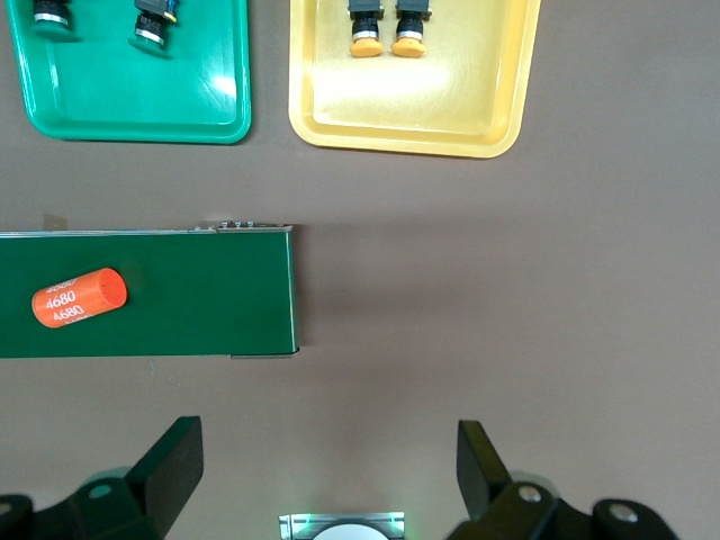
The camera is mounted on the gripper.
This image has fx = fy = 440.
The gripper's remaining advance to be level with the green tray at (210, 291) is 34 centimetres.
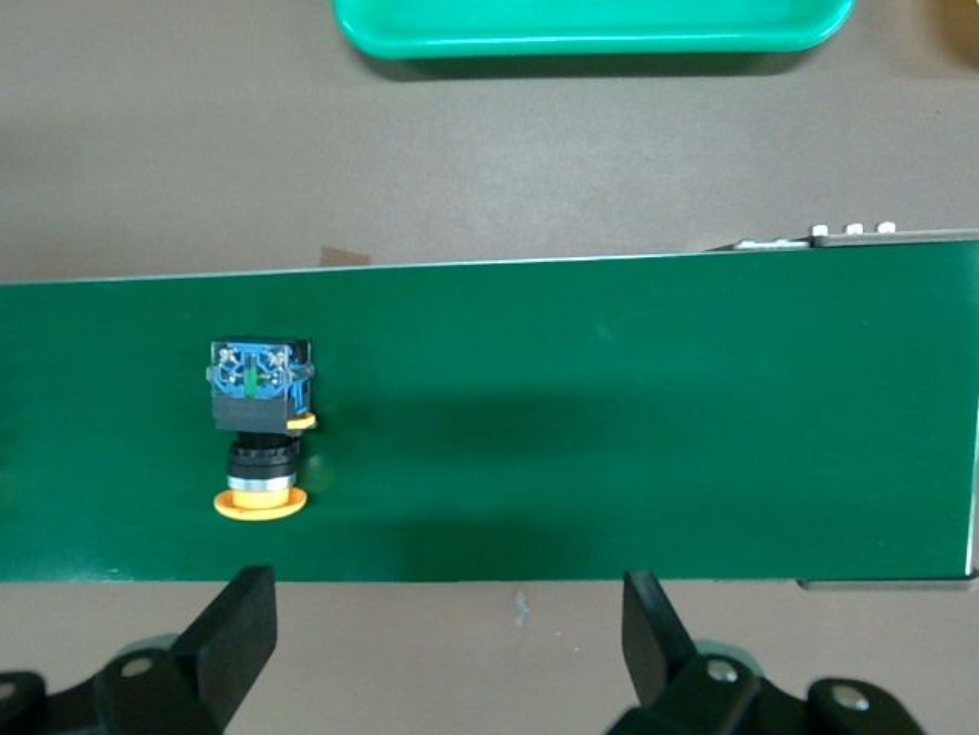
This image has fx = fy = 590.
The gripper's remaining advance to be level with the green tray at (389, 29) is 17 centimetres.
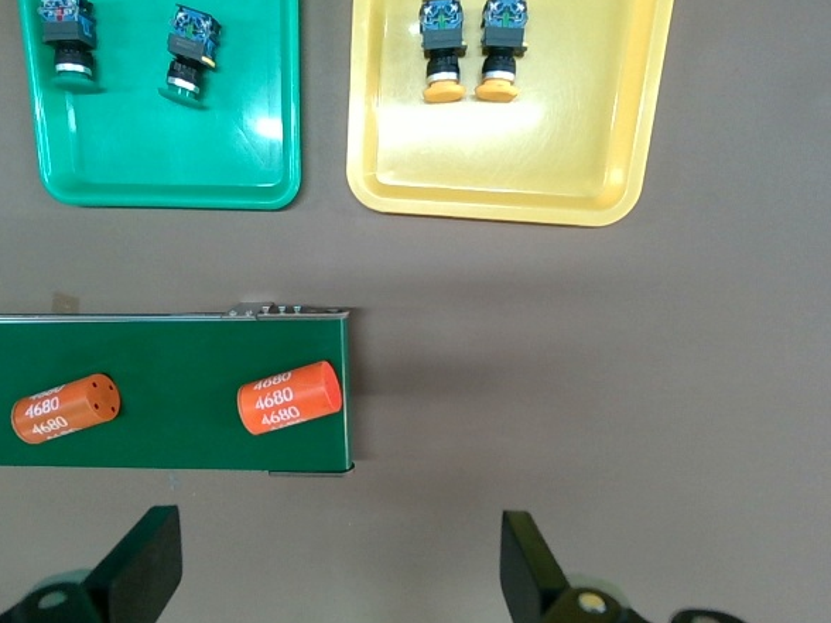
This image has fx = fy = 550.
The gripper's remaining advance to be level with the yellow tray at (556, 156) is 37 centimetres.
